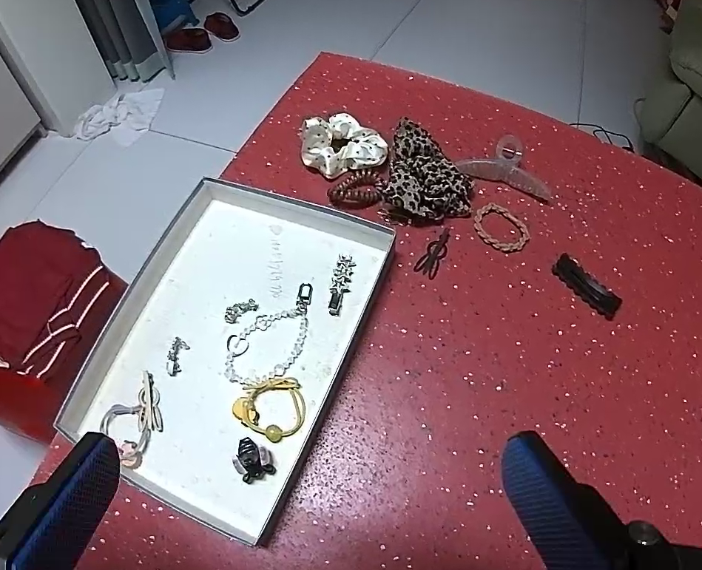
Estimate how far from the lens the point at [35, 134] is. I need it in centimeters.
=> about 138.5 centimeters
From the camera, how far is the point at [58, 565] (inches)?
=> about 2.7 inches
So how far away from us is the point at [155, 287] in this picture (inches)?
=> about 16.6 inches
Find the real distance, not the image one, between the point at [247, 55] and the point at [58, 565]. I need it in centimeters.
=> about 175.8 centimeters
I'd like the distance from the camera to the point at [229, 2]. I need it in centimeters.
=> about 175.6 centimeters
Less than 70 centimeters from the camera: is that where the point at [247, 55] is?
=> nope
